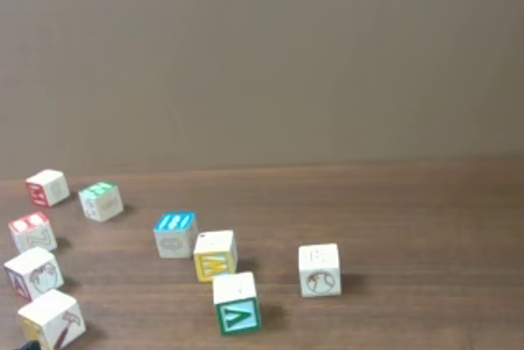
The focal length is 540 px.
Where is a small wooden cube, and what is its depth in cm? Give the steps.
Pixel: (50, 316)
Edges: (27, 337), (78, 307)
Size in the image = sqrt((78 - 27)^2 + (337 - 307)^2) = 59 px
Actual size ≈ 4.0 cm
Depth = focal length * actual size / size in the image = 540 * 4.0 / 59 = 36.6 cm
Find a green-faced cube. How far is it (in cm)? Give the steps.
Pixel: (235, 303)
Edges: (231, 275), (240, 332)
Size in the image = sqrt((240 - 231)^2 + (332 - 275)^2) = 58 px
Actual size ≈ 4.0 cm
Depth = focal length * actual size / size in the image = 540 * 4.0 / 58 = 37.2 cm
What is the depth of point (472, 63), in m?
0.57
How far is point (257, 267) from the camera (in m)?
0.45
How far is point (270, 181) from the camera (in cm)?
59.8
